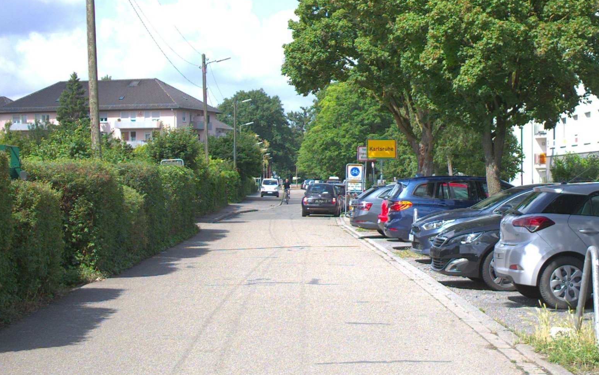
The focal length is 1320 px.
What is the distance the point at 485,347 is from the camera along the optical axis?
476 inches

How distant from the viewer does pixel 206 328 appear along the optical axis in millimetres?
13291

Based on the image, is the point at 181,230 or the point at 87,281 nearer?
the point at 87,281

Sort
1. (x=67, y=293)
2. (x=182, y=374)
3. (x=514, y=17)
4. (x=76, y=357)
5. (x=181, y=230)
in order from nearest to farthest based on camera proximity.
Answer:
1. (x=182, y=374)
2. (x=76, y=357)
3. (x=67, y=293)
4. (x=514, y=17)
5. (x=181, y=230)

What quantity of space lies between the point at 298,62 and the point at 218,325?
26.2m

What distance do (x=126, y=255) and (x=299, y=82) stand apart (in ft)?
68.0

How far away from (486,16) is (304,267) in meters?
5.56

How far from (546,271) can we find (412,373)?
17.0 ft

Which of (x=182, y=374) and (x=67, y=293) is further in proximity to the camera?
(x=67, y=293)

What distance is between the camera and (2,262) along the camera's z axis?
502 inches

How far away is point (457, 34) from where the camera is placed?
24.5 metres

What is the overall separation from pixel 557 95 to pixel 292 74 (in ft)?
51.8

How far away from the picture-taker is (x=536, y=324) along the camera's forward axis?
14.0 meters

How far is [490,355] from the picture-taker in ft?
37.8

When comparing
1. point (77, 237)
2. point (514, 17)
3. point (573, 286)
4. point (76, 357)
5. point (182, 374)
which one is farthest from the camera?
point (514, 17)

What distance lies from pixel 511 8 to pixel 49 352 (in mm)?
14572

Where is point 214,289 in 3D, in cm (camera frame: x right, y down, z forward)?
(-115, 139, 1798)

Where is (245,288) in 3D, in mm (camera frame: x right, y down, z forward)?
(-744, 1395, 18319)

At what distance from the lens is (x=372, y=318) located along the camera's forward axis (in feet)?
47.7

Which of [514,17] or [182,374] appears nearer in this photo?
[182,374]

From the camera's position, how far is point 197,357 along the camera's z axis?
11252mm

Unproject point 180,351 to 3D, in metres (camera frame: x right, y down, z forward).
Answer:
(-1.04, 1.41, 11.50)

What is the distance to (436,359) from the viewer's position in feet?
36.7
